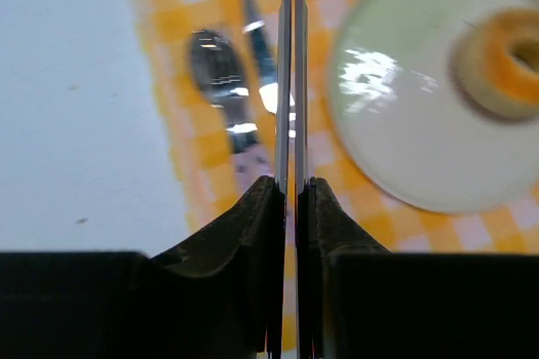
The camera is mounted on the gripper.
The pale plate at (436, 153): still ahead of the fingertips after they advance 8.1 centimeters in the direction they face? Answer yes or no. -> yes
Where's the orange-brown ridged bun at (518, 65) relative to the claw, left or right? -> Right.
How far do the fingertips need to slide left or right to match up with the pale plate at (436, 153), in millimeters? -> Close to 110 millimeters to the right.
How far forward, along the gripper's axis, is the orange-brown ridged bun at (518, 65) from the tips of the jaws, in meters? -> Estimated 0.150 meters.
